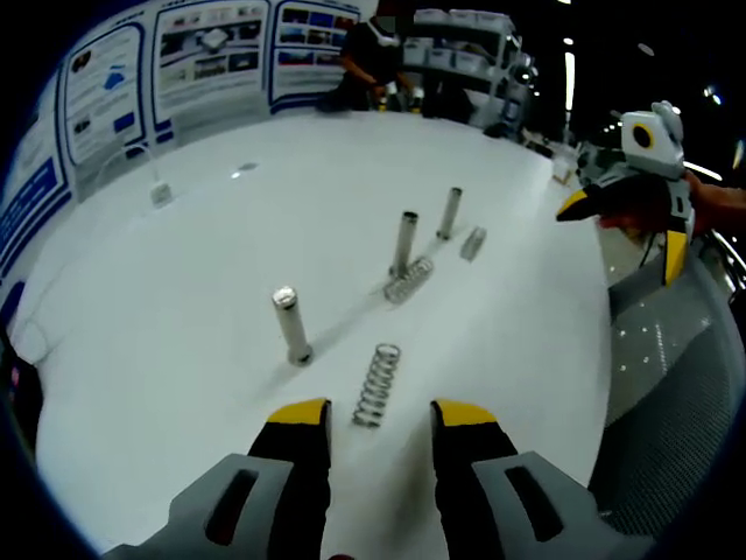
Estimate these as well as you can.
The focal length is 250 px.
Question: Identify whichever of the small coiled steel spring and the short upright metal pin lies farther from the camera.
Answer: small coiled steel spring

